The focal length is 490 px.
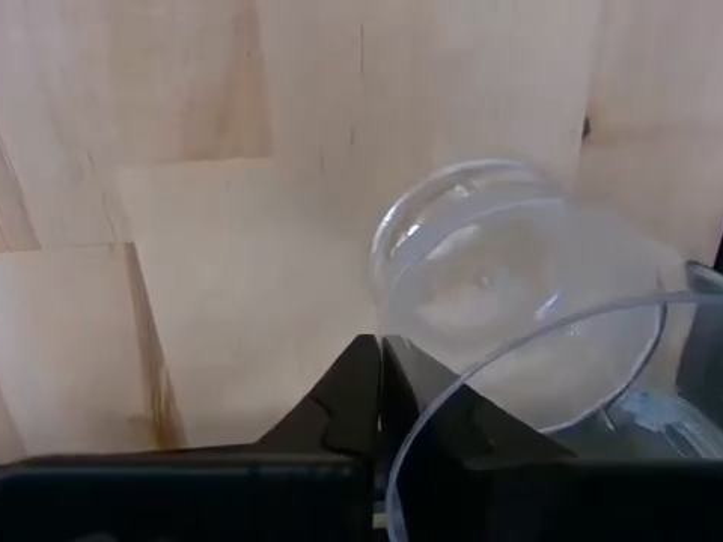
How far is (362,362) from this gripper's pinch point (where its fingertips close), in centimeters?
2.3

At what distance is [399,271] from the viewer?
6.07 inches

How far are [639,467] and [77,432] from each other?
19.5 cm

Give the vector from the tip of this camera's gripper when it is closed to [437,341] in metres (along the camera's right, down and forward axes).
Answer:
(0.018, 0.003, 0.049)

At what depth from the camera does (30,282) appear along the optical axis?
5.78 inches

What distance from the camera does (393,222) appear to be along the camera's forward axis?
151mm

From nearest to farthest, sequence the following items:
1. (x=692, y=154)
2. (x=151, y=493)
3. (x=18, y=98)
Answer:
(x=151, y=493) → (x=18, y=98) → (x=692, y=154)

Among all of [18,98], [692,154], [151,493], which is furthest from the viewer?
[692,154]

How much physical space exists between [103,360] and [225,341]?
0.043 metres

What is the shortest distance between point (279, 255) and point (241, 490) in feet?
0.401

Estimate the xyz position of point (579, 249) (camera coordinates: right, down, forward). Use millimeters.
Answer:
(69, -7, 157)

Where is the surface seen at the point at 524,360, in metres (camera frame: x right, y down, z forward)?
(0.054, 0.030, 0.163)

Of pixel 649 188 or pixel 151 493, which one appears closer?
pixel 151 493

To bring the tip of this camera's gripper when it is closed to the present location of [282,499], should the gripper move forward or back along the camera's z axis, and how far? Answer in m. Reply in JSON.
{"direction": "back", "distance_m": 0.076}

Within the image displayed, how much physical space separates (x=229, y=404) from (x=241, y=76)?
112mm

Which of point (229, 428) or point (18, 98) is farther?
point (229, 428)

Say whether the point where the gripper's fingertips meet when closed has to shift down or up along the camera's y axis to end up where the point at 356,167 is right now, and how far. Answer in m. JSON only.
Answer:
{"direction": "up", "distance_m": 0.050}

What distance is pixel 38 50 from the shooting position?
0.396 feet

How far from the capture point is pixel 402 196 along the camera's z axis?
14.8 cm

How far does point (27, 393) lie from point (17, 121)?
0.313 ft

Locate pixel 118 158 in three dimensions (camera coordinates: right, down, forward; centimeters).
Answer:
(-6.8, -3.2, 13.4)

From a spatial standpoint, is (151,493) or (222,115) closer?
(151,493)

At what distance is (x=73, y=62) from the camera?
0.123 metres

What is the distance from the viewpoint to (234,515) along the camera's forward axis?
34 mm

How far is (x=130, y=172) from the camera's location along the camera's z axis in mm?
136

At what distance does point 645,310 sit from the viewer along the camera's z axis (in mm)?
166
